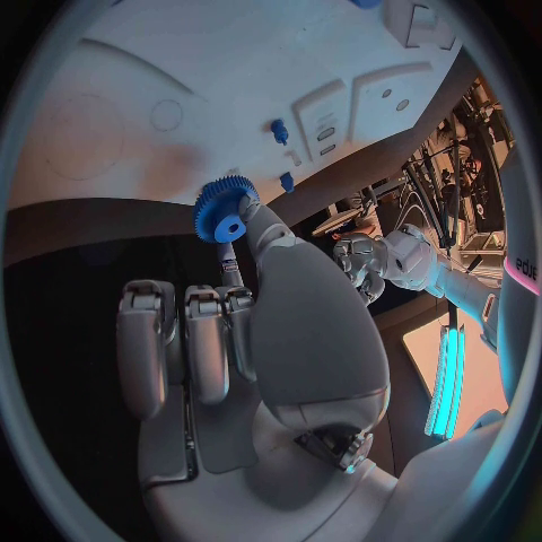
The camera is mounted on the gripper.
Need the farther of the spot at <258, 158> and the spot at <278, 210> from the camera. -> The spot at <278, 210> is further away.
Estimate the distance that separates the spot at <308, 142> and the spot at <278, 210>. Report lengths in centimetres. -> It comes to 23.9 cm.
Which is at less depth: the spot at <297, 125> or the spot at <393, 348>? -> The spot at <297, 125>, it seems.
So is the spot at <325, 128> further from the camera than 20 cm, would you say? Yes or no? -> No.
